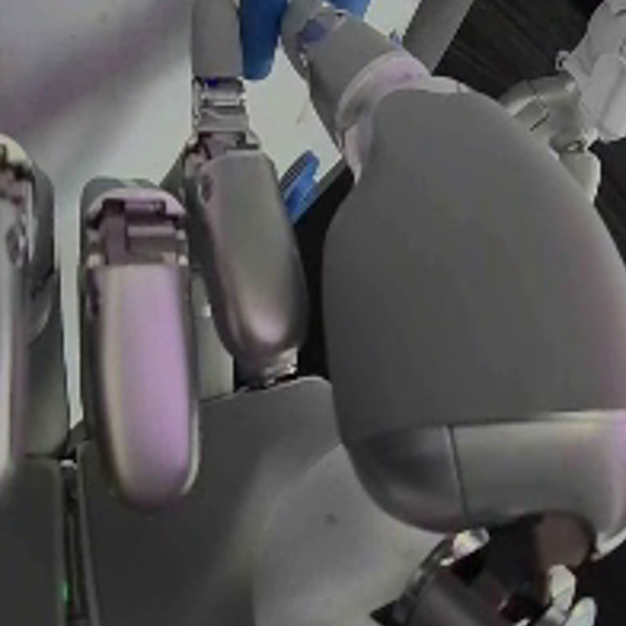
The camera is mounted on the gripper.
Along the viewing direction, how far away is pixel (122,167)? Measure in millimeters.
145 mm
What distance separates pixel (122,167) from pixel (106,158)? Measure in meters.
0.012 m
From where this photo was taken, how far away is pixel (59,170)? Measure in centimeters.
11.6 cm
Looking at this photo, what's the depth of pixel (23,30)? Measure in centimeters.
7.3 cm
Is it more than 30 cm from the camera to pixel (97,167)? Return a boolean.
false
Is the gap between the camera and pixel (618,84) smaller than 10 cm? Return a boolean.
false
